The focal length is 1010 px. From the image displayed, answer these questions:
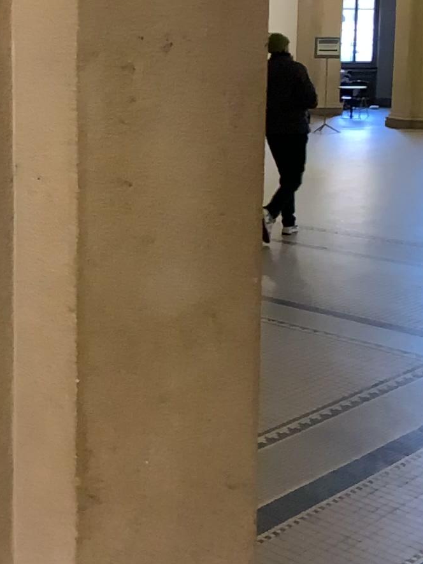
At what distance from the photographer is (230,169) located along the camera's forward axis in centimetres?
201

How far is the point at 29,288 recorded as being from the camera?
1.81 m

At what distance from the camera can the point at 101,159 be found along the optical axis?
1777 millimetres

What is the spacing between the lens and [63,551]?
1.92 meters

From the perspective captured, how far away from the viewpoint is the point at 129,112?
181cm

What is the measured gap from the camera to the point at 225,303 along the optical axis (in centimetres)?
208

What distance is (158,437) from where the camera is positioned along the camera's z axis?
2.01m

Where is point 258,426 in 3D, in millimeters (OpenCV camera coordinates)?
(195, 607, 4405)

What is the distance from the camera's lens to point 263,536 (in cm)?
350

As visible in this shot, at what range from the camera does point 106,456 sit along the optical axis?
6.28 feet
